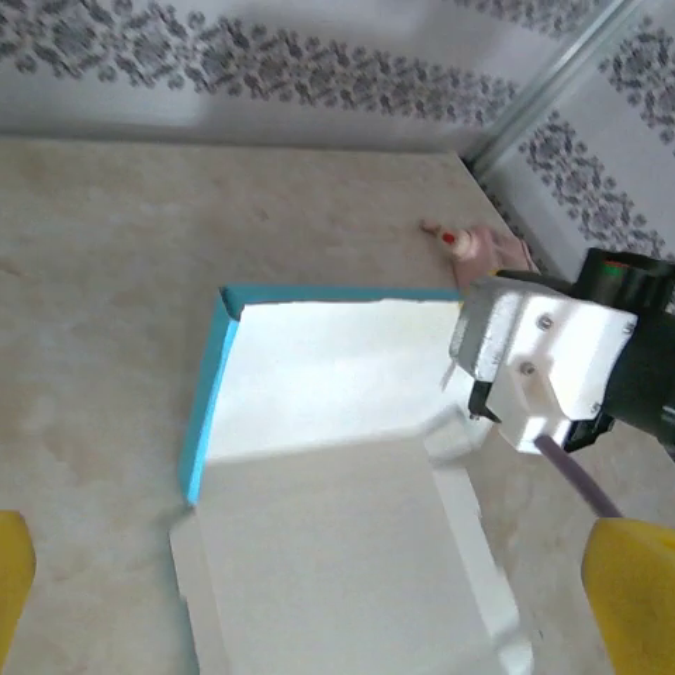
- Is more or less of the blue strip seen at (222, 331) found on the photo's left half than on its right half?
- more
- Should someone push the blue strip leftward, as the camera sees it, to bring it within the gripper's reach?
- no
